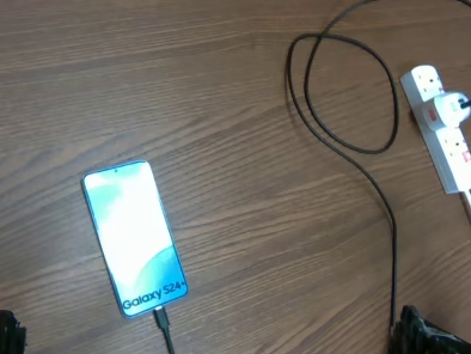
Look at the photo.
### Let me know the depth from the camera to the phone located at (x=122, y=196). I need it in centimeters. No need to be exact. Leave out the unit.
42

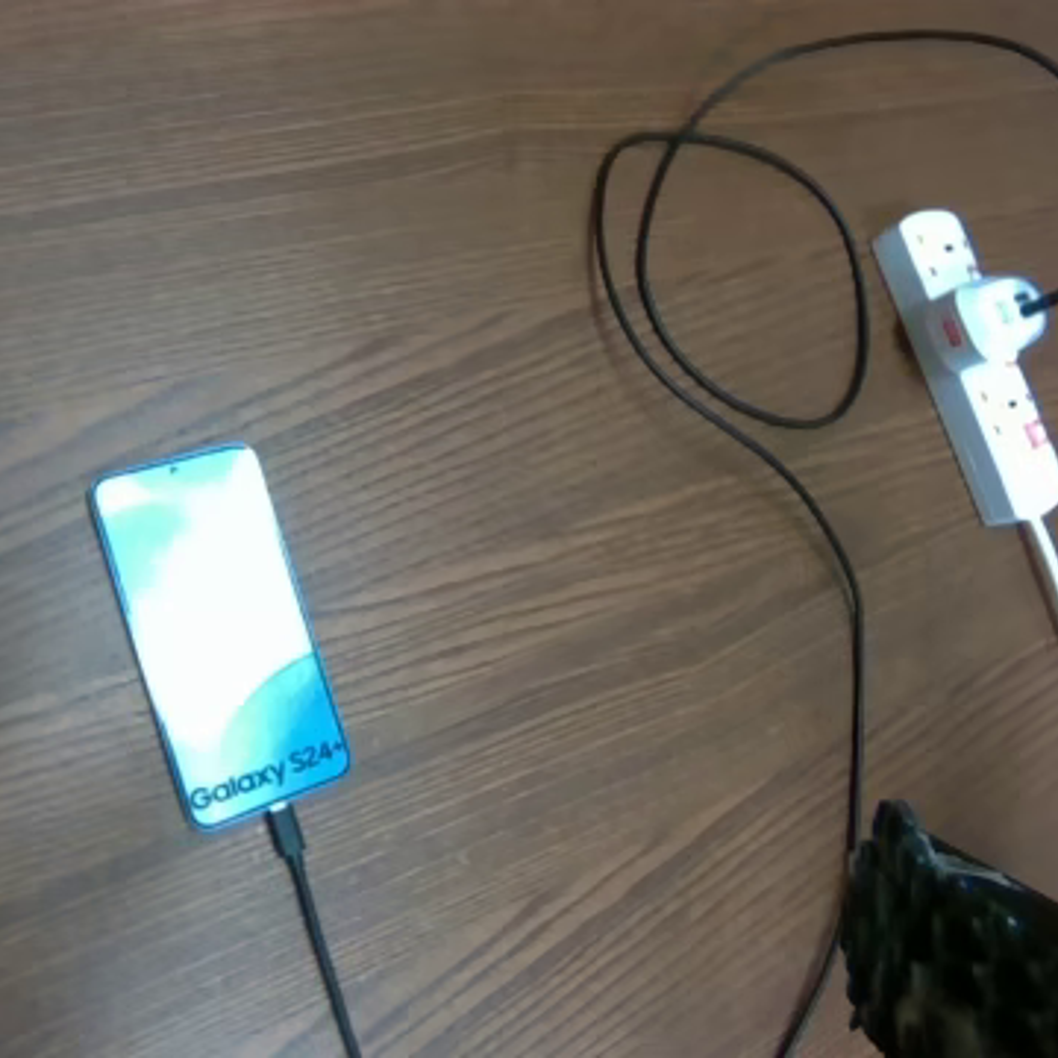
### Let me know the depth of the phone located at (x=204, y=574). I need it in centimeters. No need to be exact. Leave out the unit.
42

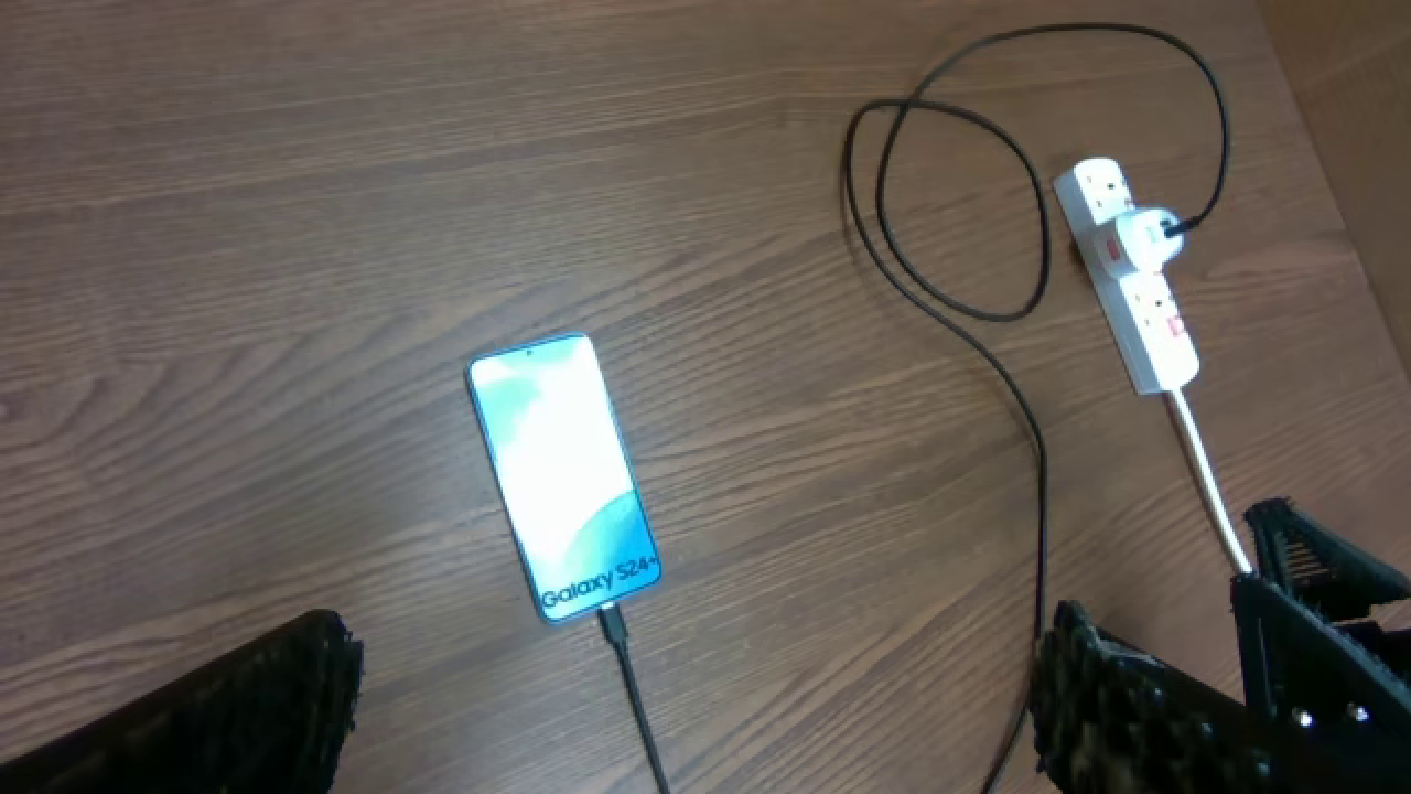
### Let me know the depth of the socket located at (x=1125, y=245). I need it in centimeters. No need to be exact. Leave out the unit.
57

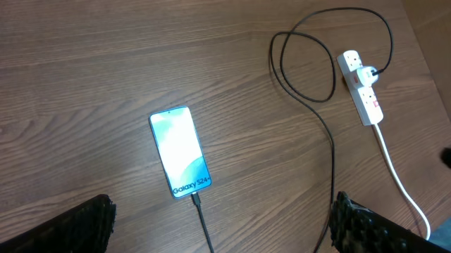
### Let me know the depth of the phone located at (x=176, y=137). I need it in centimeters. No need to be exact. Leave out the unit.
42

